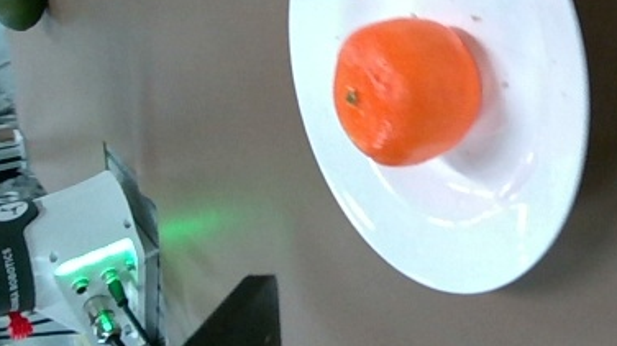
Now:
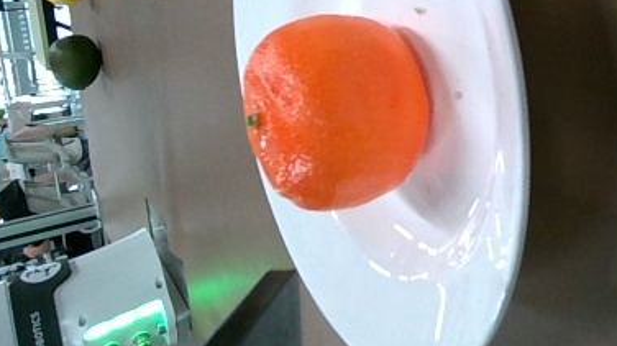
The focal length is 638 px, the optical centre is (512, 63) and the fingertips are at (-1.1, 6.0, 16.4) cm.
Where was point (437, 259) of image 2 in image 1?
[478, 206]
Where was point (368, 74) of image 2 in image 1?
[445, 67]
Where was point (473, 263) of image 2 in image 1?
[517, 209]
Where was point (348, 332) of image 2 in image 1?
[392, 256]
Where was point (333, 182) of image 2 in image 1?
[412, 147]
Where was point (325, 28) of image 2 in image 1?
[414, 30]
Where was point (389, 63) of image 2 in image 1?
[457, 58]
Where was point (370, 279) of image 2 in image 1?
[412, 218]
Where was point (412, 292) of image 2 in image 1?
[454, 230]
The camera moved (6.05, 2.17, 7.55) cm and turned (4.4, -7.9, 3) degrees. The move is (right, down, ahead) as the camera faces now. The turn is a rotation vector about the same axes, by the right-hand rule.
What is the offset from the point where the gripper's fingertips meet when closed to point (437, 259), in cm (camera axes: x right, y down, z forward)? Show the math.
Same point in image 1: (478, 206)
Lens distortion: small
Corrected for the turn = (478, 206) rotated by (-4.4, 7.9, -3) degrees = (575, 258)
Disparity in x = 575 - 437 = 138 px
Pixels from centre = 575 - 512 = 63 px
Depth = (focal length × move right - pixels from centre × move ahead) / disparity = (638 × 6.05 - 63 × 7.55) / 138 = (3859.9 - 475.65) / 138 = 3384.25 / 138 = 24.5 cm
Right of the camera = (x - centre x) × depth / focal length = (437 - 512) × 24.5 / 638 = -2.9 cm
Down from the camera = (y - centre y) × depth / focal length = (259 - 63) × 24.5 / 638 = 7.5 cm
Offset = (right, down, depth) - fingertips = (-2.9, 7.5, 24.5) - (-1.1, 6.0, 16.4) = (-1.8, 1.5, 8.1) cm
Would closing now pinch that exact spot? no
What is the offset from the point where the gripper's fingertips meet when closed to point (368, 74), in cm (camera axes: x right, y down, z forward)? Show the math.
Same point in image 1: (445, 67)
Lens distortion: small
Corrected for the turn = (445, 67) rotated by (-4.4, 7.9, -3) degrees = (535, 117)
Disparity in x = 535 - 368 = 167 px
Pixels from centre = 535 - 512 = 23 px
Depth = (focal length × move right - pixels from centre × move ahead) / disparity = (638 × 6.05 - 23 × 7.55) / 167 = (3859.9 - 173.65) / 167 = 3686.25 / 167 = 22.1 cm
Right of the camera = (x - centre x) × depth / focal length = (368 - 512) × 22.1 / 638 = -5.0 cm
Down from the camera = (y - centre y) × depth / focal length = (74 - 63) × 22.1 / 638 = 0.4 cm
Offset = (right, down, depth) - fingertips = (-5.0, 0.4, 22.1) - (-1.1, 6.0, 16.4) = (-3.9, -5.6, 5.7) cm
Would closing now pinch that exact spot? no
